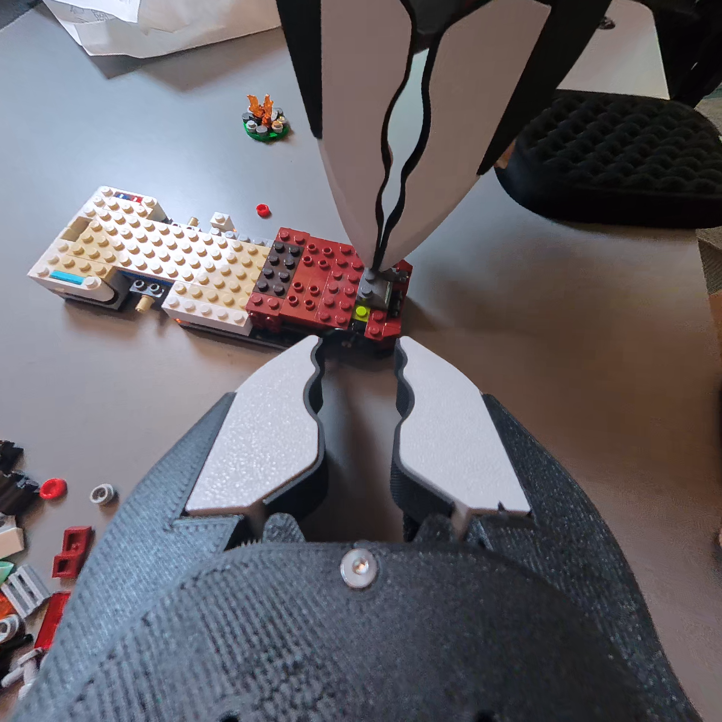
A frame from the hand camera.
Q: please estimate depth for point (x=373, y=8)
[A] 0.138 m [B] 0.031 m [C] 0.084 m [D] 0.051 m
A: C
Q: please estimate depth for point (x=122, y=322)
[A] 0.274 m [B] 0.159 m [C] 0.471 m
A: B
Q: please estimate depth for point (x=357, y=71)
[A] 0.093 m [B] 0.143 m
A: A
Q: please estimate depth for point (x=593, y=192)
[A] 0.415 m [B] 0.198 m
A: B
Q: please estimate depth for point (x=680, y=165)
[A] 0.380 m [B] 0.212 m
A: B
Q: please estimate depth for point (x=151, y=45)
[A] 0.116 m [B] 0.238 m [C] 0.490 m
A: B
